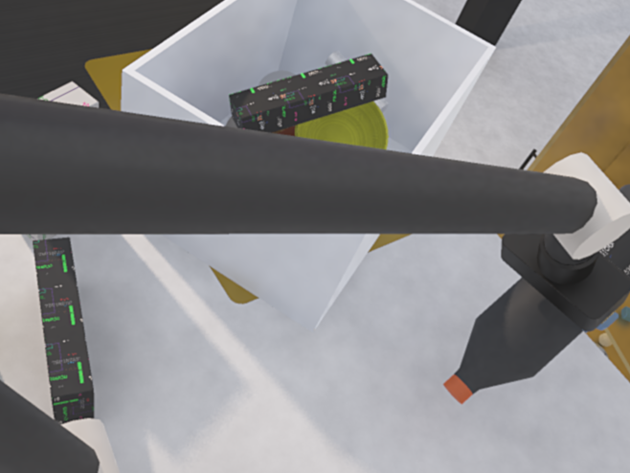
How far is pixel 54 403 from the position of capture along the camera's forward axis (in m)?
0.586

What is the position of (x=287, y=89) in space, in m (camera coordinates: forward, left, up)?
(0.766, 0.032, 0.174)

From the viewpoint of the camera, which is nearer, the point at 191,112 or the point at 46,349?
the point at 46,349

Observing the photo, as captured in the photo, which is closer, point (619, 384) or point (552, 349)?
point (552, 349)

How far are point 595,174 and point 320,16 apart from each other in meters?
0.582

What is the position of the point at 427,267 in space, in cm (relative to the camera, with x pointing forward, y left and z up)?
(90.7, -15.8, -4.4)

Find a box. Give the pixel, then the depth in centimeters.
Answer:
(309, 95), 76.0 centimeters

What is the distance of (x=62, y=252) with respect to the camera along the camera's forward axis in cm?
66.9

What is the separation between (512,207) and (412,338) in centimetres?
44.9

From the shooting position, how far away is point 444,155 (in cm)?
251.1

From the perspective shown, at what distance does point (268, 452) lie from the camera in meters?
0.687

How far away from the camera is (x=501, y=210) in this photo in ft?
1.292

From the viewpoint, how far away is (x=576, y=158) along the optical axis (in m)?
0.516

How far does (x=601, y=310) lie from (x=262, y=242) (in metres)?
0.354

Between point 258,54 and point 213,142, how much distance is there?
2.453 feet

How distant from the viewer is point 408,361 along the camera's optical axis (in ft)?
2.639

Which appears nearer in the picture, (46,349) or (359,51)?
(46,349)

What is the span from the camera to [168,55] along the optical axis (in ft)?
2.347
